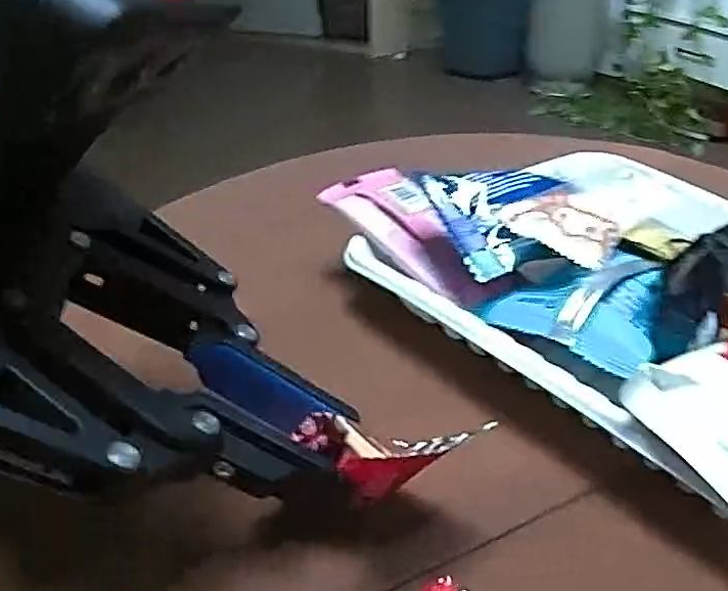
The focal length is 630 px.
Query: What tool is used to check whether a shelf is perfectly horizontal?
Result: A spirit level
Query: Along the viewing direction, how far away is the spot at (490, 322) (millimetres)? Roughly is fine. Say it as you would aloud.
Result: two hundred thirty-three millimetres
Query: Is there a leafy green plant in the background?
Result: Yes, there is a leafy green plant near the top right.
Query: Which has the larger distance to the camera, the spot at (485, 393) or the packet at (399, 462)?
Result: the spot at (485, 393)
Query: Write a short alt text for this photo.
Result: A black robotic gripper holds a small red wrapper over a brown round table, near a white tray of colourful packets.
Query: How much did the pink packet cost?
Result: I can't tell what the pink packet cost, since no price can be read in the photo.
